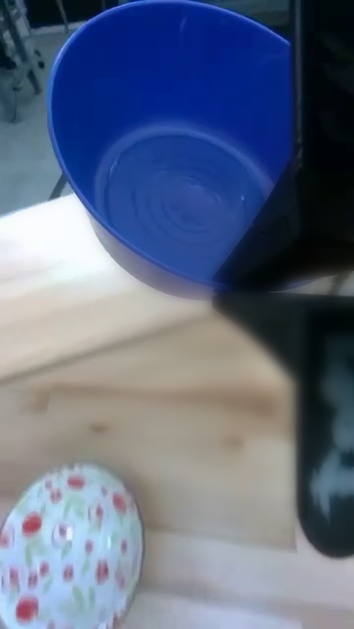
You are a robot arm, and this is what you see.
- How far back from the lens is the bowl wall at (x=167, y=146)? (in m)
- 0.156 m
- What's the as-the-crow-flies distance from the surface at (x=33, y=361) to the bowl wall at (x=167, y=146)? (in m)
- 0.174 m
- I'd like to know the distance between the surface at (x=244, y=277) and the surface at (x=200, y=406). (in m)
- 0.280 m
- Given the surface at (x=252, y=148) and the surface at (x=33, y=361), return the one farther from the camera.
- the surface at (x=33, y=361)
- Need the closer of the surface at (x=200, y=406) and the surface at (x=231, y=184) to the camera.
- the surface at (x=231, y=184)
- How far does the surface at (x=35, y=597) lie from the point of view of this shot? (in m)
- 0.251 m
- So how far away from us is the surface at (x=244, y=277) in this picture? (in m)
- 0.086 m
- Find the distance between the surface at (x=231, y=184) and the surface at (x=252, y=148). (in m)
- 0.021 m
